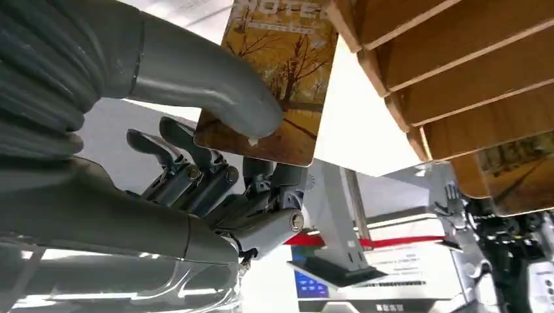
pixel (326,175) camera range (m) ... 1.51
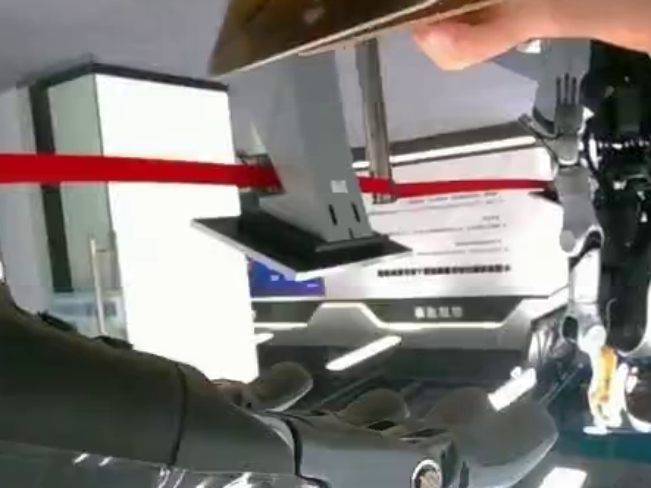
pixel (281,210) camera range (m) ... 1.45
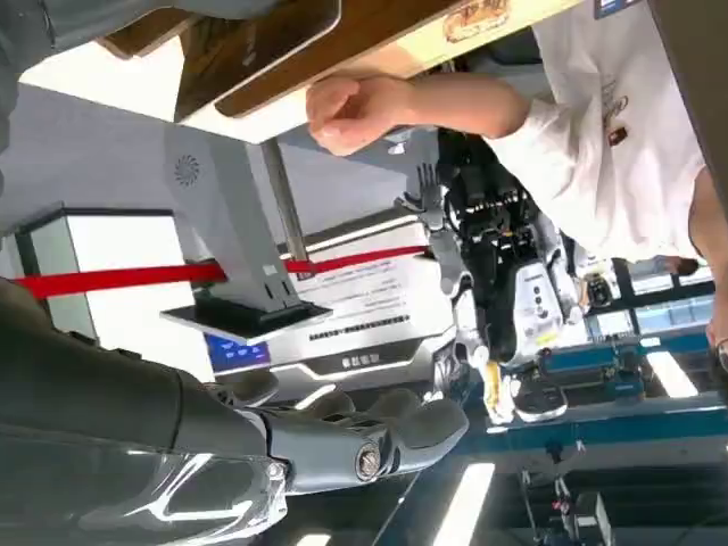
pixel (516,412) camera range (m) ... 2.14
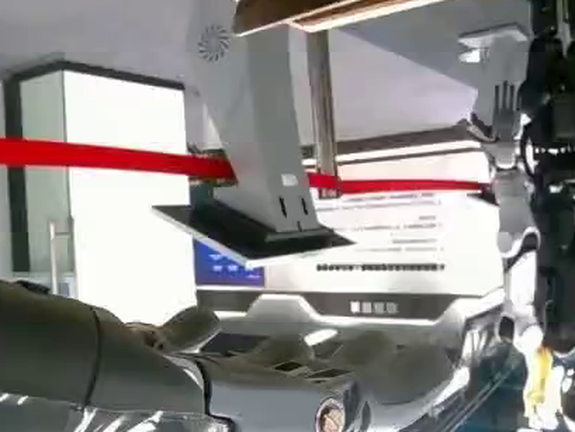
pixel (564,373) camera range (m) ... 2.00
